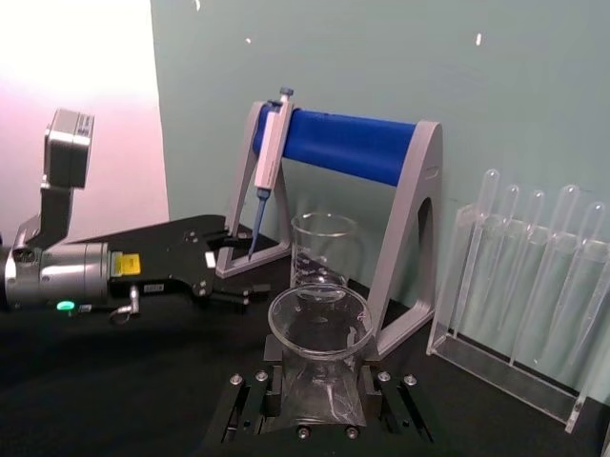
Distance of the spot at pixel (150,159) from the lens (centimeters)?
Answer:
101.0 centimeters
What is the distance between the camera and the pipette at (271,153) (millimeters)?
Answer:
506 millimeters
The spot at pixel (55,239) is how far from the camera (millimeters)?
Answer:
289 millimeters
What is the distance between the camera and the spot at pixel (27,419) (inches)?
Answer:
13.3 inches
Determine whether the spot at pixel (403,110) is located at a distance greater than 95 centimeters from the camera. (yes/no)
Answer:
No
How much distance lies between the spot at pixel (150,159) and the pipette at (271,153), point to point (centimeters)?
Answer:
63.1 centimeters
